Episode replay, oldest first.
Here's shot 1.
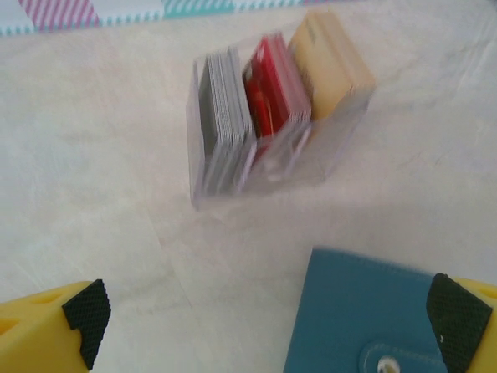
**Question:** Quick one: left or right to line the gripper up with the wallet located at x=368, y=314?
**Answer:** right

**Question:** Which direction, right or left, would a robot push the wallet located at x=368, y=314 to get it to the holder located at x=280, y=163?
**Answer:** left

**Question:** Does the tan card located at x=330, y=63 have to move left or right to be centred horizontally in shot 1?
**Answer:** left

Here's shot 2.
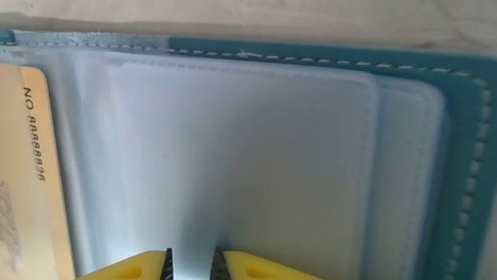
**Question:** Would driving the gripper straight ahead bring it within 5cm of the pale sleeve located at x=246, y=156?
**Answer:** yes

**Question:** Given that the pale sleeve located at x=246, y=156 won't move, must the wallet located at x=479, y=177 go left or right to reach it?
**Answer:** left

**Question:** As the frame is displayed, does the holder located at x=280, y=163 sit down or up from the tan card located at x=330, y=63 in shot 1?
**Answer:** down

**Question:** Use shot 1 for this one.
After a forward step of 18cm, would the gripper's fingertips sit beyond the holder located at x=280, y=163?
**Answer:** yes

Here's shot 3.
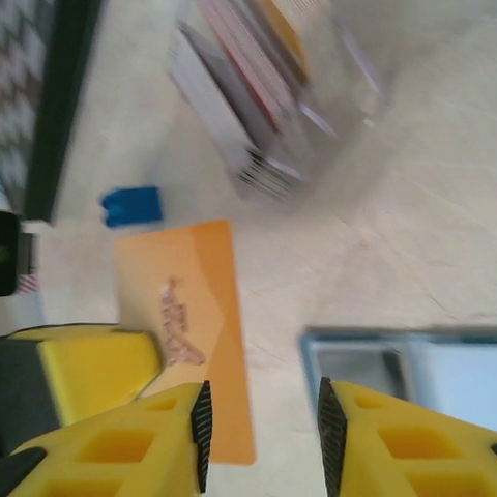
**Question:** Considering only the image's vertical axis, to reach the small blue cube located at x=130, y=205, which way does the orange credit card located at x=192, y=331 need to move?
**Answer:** up

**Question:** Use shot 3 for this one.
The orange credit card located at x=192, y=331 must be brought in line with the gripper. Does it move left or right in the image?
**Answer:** right

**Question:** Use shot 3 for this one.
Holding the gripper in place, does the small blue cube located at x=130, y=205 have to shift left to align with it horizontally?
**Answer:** no

